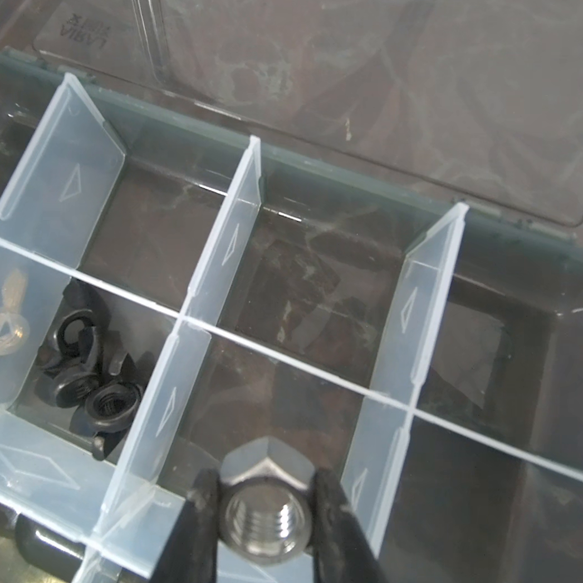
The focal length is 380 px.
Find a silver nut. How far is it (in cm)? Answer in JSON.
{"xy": [265, 456], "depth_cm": 8.7}
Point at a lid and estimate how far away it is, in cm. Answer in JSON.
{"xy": [454, 64], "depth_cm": 19.6}
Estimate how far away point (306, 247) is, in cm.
17.9
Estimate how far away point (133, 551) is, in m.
0.104
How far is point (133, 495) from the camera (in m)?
0.125
